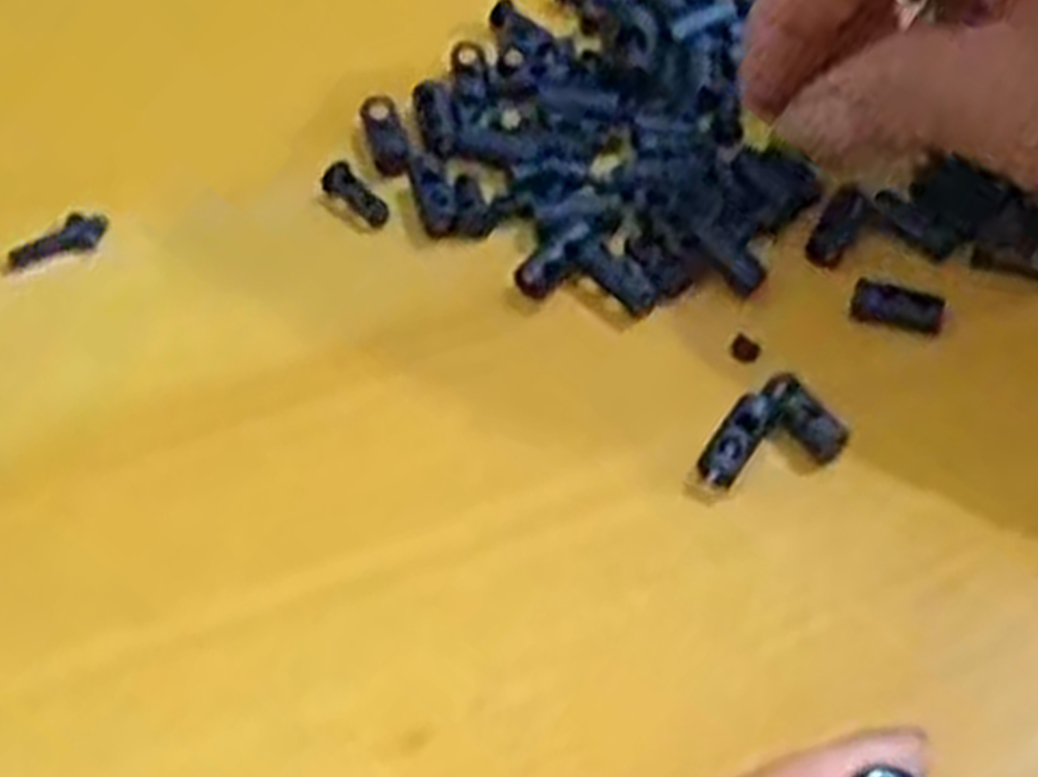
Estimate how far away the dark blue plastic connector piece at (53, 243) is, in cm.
32.4
